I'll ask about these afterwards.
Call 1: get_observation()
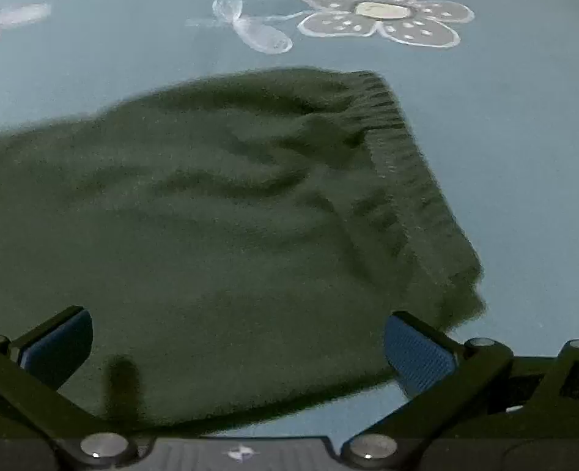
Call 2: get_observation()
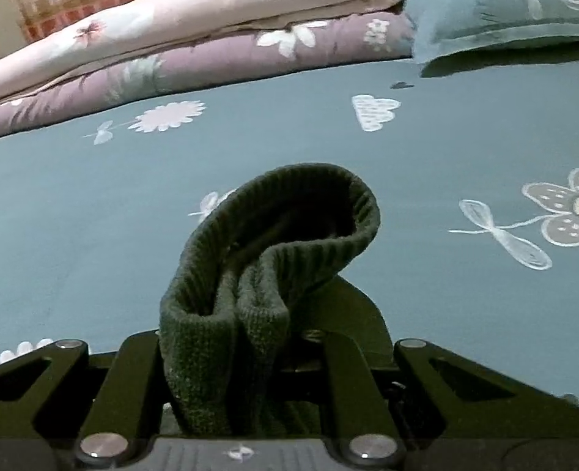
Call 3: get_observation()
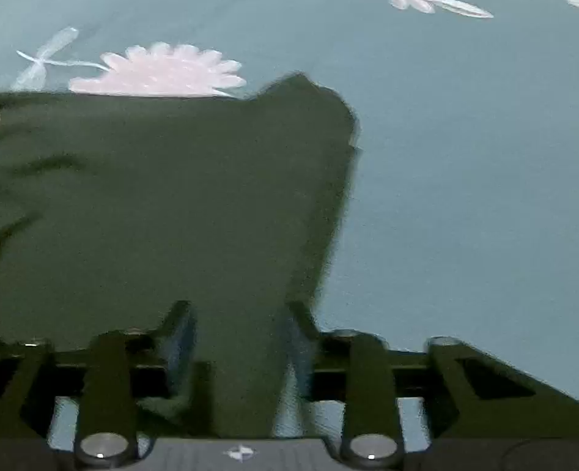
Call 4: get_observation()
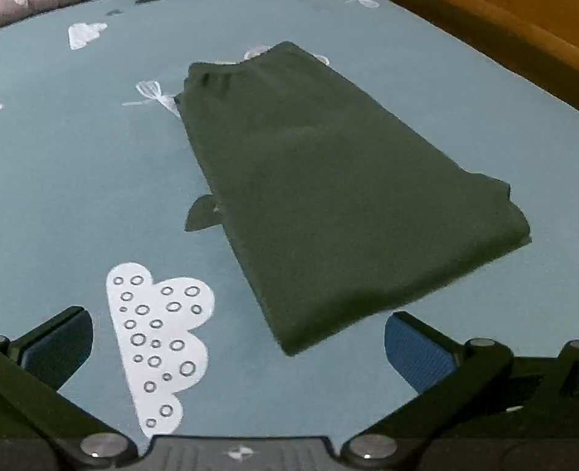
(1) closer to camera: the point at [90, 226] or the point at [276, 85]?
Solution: the point at [90, 226]
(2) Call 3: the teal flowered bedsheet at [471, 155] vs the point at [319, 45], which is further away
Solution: the point at [319, 45]
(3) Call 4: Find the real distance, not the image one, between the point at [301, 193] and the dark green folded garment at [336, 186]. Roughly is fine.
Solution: 0.03 meters
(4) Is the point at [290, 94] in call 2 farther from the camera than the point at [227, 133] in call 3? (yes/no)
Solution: yes
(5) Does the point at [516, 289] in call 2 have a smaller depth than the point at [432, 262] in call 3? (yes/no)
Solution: no
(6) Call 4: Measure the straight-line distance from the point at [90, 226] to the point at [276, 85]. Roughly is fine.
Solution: 0.21 meters
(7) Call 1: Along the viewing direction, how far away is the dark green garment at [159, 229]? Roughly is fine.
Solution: 0.19 meters
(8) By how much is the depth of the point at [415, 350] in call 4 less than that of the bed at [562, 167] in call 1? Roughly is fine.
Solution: 0.11 meters
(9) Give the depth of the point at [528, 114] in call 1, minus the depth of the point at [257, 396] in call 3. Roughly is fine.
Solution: 0.08 meters
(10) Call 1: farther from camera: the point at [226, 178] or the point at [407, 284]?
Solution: the point at [226, 178]
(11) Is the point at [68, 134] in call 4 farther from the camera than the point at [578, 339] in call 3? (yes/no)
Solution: yes
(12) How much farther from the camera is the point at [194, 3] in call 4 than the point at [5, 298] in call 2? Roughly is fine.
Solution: 0.26 meters
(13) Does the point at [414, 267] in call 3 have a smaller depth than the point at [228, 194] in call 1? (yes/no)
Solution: no
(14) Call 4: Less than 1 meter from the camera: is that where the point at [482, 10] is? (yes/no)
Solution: yes
